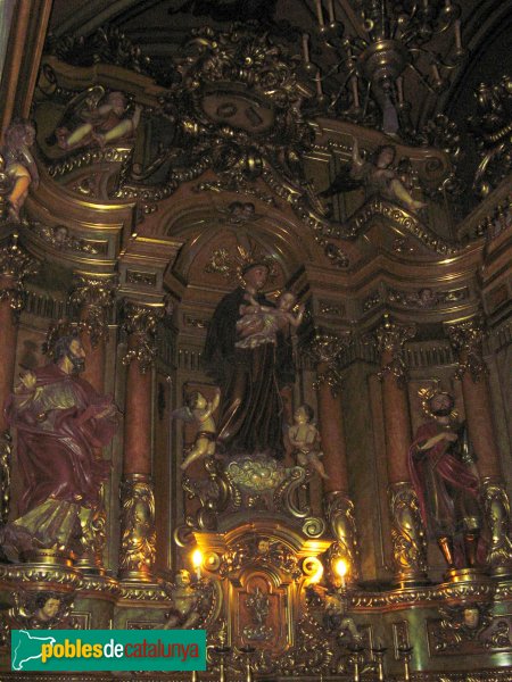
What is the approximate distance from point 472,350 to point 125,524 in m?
4.80

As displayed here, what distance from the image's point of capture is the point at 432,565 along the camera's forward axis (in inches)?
400

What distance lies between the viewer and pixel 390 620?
9.72 metres

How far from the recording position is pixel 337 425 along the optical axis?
35.5 feet

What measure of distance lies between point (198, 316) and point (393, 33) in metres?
4.45

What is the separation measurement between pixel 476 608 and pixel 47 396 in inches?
199

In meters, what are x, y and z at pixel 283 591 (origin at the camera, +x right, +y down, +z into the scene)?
(0.31, 2.76, 9.59)

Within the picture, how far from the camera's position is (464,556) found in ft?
31.7

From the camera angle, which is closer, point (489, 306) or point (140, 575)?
point (140, 575)

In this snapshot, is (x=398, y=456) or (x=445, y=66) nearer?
(x=445, y=66)

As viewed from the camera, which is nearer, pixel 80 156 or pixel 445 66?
pixel 445 66

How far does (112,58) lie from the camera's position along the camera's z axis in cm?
1188

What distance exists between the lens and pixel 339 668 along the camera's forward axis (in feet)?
30.3

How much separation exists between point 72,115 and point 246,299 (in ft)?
10.5

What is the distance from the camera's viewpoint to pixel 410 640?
949 cm

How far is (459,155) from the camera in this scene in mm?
12898

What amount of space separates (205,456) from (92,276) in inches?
97.4

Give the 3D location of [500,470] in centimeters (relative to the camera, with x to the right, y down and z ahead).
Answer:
(287, 152, 1023)

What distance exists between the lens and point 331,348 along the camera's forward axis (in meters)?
11.2

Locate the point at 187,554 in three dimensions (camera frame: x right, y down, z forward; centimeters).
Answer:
(-75, 232, 948)

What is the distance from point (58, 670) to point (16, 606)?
2.31ft
